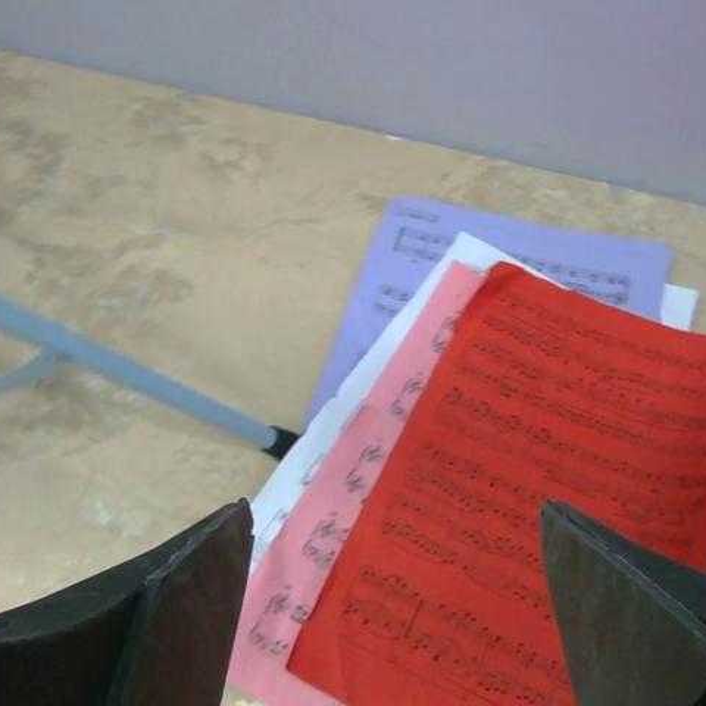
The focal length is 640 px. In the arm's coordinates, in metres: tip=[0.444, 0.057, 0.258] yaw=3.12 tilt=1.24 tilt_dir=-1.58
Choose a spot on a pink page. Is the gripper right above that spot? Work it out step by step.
Pink page: at (287, 580)
Where the gripper would land: (405, 632)
Offset right in the image ≈ -0.066 m
Offset up in the image ≈ 0.027 m
Image right, in the arm's axes = (cos(yaw), sin(yaw)) = (cos(3.12), sin(3.12)) = (-1.000, 0.022)
Image up, in the arm's axes = (-sin(yaw), cos(yaw)) = (-0.022, -1.000)
Move = offset right × image right + offset up × image up = -0.066 × (-1.000, 0.022) + 0.027 × (-0.022, -1.000) = (0.065, -0.028) m
Goal = tip + move = (0.444, 0.057) + (0.065, -0.028) = (0.509, 0.029) m
Distance to move = √(0.065² + (-0.028)²) = 0.071 m
Lined up (within 0.02 m)? 0.071 ≥ 0.02, so no
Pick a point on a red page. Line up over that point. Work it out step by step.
Red page: at (590, 408)
Where the gripper would land: (405, 632)
Offset right in the image ≈ 0.120 m
Offset up in the image ≈ 0.132 m
Image right, in the arm's axes = (cos(yaw), sin(yaw)) = (cos(3.12), sin(3.12)) = (-1.000, 0.022)
Image up, in the arm's axes = (-sin(yaw), cos(yaw)) = (-0.022, -1.000)
Move = offset right × image right + offset up × image up = 0.120 × (-1.000, 0.022) + 0.132 × (-0.022, -1.000) = (-0.123, -0.129) m
Goal = tip + move = (0.444, 0.057) + (-0.123, -0.129) = (0.321, -0.072) m
Distance to move = √((-0.123)² + (-0.129)²) = 0.178 m
Already lined up (within 0.02 m)? 0.178 ≥ 0.02, so no
